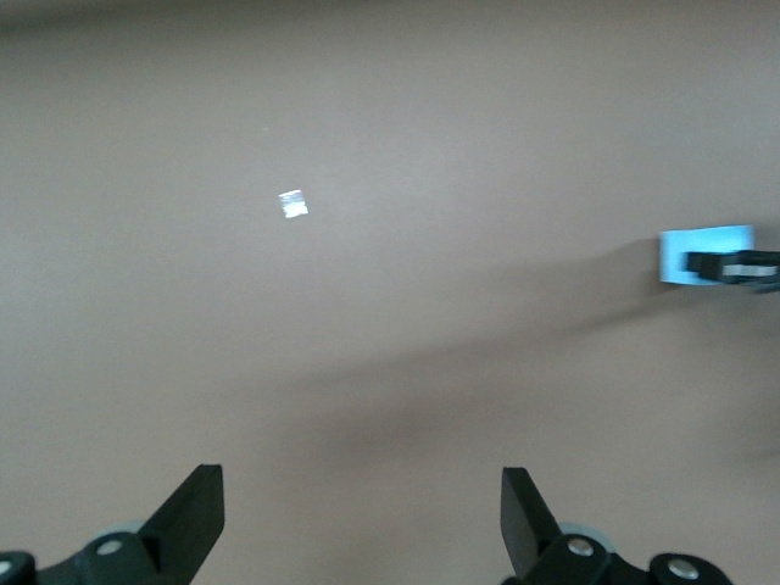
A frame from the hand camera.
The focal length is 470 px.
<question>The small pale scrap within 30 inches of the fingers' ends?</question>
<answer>Yes</answer>
